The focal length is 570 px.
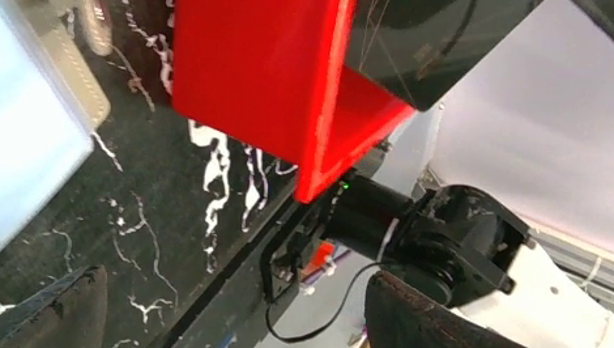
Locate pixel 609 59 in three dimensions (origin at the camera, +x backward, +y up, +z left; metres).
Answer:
(-0.601, 0.112, -0.296)

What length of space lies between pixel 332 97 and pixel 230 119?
0.156ft

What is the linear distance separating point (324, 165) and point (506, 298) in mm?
242

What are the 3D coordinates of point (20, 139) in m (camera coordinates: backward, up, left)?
(-0.166, 0.011, 0.088)

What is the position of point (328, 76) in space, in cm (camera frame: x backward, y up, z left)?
(-19.9, 3.3, -0.7)

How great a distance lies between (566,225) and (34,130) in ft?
2.41

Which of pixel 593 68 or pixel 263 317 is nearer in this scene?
pixel 263 317

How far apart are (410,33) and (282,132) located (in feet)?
0.23

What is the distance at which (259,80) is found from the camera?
216 mm

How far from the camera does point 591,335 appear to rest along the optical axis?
0.42 meters

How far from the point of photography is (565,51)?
0.62m

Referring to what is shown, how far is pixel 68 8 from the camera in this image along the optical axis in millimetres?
173

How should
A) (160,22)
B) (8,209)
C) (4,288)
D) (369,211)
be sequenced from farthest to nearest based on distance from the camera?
(369,211)
(160,22)
(4,288)
(8,209)

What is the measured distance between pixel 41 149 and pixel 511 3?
17.6 cm

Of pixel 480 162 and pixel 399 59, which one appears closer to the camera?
pixel 399 59

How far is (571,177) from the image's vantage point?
71.8cm

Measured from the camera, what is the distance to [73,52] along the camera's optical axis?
0.604 ft

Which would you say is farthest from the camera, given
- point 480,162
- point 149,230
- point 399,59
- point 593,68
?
point 480,162

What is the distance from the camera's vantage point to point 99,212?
9.37 inches

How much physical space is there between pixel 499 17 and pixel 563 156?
0.53 meters

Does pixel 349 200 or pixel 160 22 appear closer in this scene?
pixel 160 22

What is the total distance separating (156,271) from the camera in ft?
0.98

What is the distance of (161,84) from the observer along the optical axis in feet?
0.80
